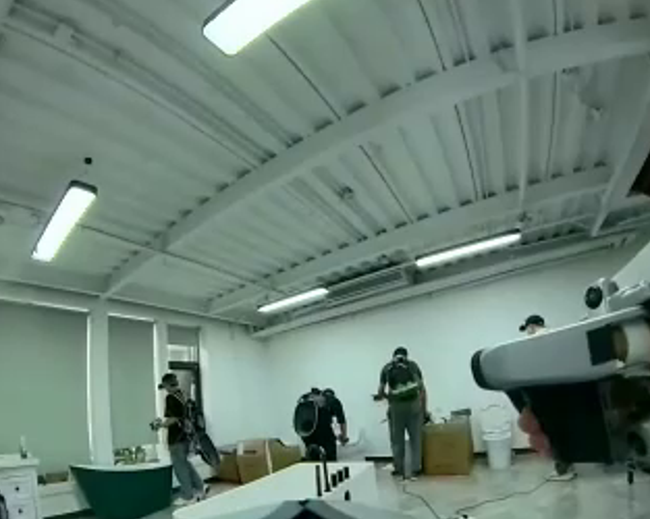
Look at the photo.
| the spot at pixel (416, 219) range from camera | 3.60 m |
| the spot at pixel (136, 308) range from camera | 4.15 m |
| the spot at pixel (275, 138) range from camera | 2.28 m |
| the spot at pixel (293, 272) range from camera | 4.28 m |
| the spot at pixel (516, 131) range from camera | 2.43 m |
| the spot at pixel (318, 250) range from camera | 3.99 m |
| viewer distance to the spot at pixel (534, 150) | 2.62 m |
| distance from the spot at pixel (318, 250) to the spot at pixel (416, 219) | 1.21 m |
